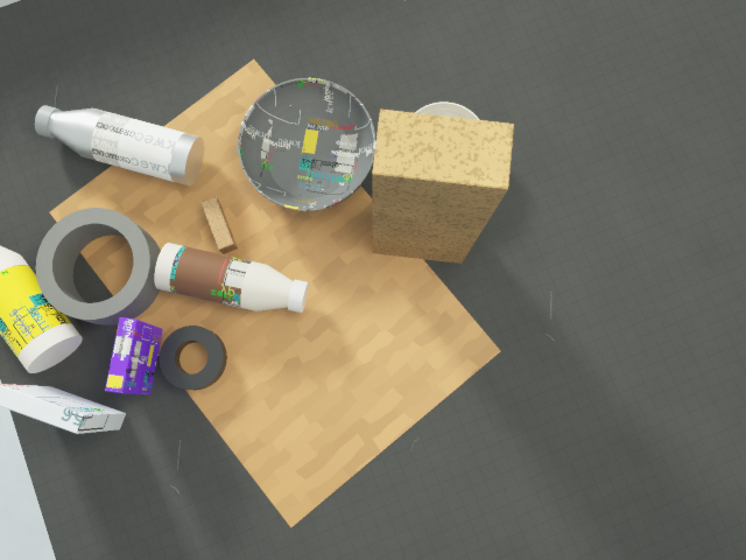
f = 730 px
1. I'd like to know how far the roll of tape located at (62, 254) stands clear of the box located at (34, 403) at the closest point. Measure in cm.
7.1 cm.
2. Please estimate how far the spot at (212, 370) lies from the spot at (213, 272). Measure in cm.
9.4 cm.
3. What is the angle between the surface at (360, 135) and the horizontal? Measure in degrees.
54°.
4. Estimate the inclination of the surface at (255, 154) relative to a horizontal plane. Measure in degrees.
53°.
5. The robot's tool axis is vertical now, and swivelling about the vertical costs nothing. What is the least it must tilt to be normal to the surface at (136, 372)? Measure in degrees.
90°.
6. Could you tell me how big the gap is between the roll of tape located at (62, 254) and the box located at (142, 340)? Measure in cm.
1.4 cm.
